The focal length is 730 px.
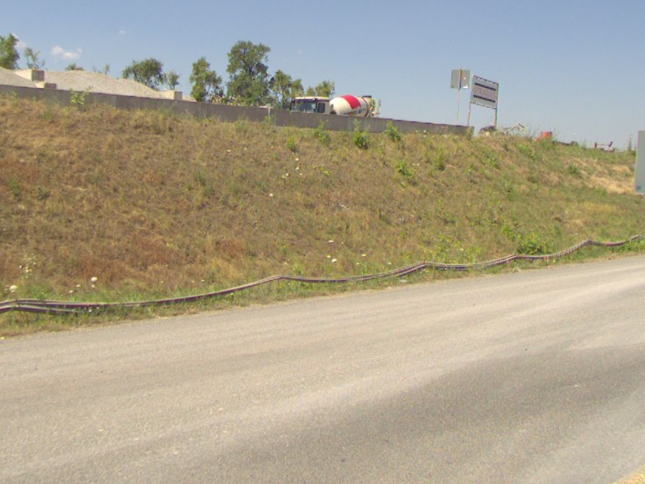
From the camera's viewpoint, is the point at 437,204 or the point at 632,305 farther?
the point at 437,204

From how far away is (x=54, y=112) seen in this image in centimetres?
1541

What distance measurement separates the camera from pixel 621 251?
19.2 m

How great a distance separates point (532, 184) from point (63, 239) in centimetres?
1883

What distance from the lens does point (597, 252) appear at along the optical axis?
1870 cm

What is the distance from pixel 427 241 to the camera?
18.6 m

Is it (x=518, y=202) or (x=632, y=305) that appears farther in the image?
(x=518, y=202)

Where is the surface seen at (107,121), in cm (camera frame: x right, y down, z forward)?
(-492, -265, 1620)

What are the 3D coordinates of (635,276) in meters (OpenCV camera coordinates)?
(5.43, 0.56, 13.44)

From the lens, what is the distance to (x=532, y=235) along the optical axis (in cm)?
2020

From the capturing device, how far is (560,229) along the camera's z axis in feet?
76.1

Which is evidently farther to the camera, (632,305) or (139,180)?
(139,180)

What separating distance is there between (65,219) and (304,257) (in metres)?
4.78

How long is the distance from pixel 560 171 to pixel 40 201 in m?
22.5

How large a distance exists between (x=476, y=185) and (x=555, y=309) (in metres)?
14.8

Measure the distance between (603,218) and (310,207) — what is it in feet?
43.9

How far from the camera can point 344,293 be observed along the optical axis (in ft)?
36.2

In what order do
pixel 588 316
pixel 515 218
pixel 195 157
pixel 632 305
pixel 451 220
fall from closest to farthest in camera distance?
pixel 588 316 < pixel 632 305 < pixel 195 157 < pixel 451 220 < pixel 515 218

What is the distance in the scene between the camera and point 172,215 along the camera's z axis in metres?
14.3

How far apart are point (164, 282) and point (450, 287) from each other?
15.1 feet

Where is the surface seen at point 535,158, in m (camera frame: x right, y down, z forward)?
(8.41, -3.23, 29.95)

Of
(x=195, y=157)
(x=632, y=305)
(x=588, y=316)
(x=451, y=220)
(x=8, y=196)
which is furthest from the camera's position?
(x=451, y=220)

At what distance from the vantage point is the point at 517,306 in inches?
384
